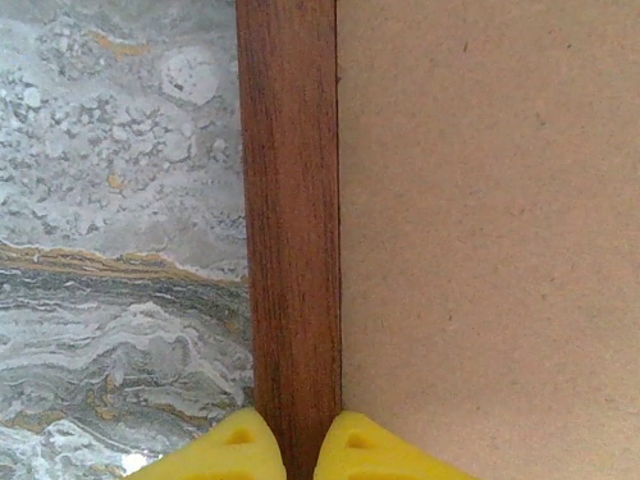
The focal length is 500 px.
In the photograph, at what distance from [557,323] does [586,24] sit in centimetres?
5.6

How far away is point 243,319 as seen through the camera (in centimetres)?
9.9

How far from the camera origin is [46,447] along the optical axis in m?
0.100

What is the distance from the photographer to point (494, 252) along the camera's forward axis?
0.324ft

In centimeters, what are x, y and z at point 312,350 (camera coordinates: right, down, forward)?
(-0.1, 1.9, 8.7)

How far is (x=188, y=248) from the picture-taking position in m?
0.096

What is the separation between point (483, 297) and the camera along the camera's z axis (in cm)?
10.0

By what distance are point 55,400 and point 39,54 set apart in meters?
0.067

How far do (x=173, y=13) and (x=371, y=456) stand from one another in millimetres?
82

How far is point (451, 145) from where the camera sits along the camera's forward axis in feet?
0.311

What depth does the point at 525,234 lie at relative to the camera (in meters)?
0.099

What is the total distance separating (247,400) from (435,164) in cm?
6.0

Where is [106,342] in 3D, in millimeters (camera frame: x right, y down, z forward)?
(-43, 21, 98)

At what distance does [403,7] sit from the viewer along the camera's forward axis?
0.297 feet

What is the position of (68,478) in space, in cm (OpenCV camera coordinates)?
(-5.4, 5.1, 10.2)

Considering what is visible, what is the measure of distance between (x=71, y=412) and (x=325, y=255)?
64 millimetres

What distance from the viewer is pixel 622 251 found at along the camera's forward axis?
0.100 metres

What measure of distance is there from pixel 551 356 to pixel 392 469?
0.164 feet
